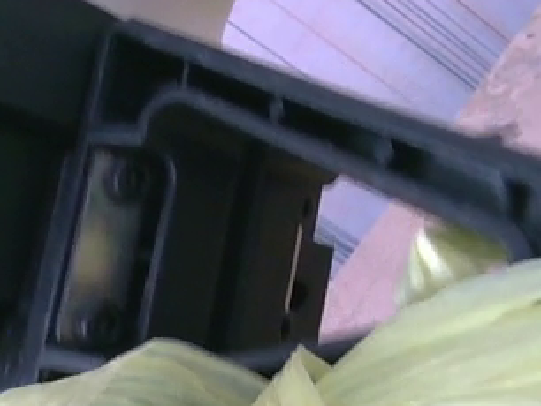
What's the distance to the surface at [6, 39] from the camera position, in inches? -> Its depth is about 3.7 inches.
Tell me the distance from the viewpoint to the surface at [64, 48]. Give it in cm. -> 10.0 centimeters or so.
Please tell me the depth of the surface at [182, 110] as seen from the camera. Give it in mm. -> Somewhere near 96 millimeters.
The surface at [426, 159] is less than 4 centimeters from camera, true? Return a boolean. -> False
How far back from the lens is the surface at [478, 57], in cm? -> Its depth is about 64.2 centimeters.
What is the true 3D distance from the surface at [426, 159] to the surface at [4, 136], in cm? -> It's about 6.0 centimeters.
